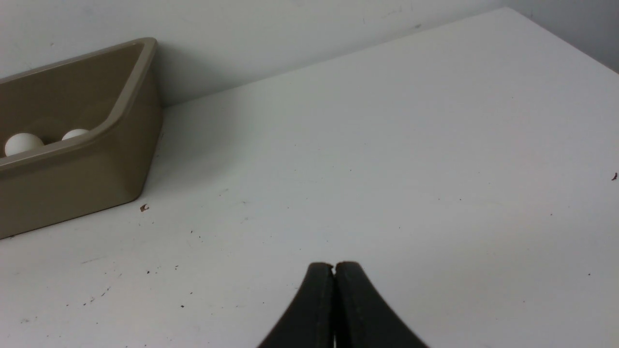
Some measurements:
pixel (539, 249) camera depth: 27.7cm
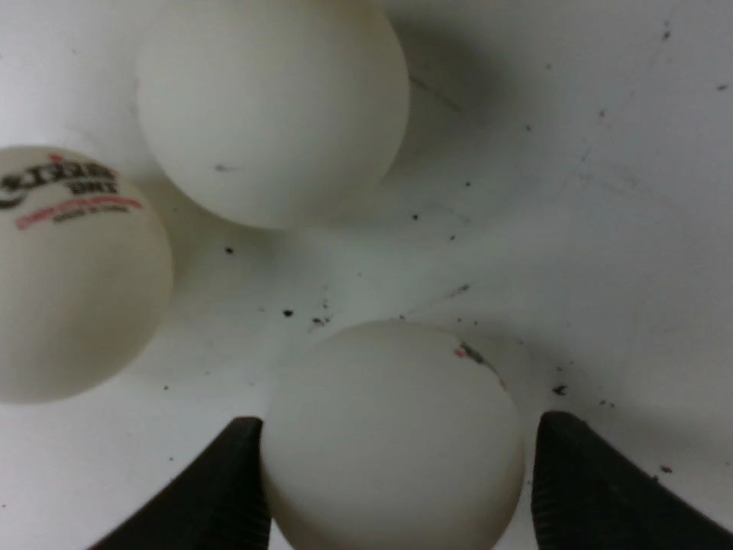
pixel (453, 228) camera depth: 13.2cm
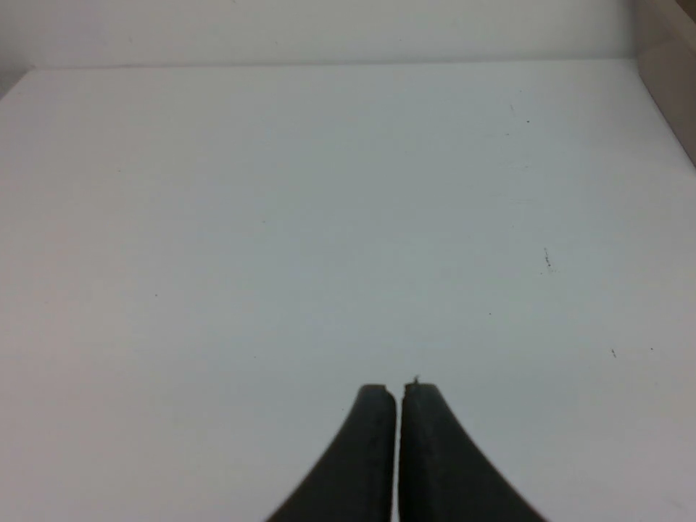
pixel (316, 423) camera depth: 28.3cm
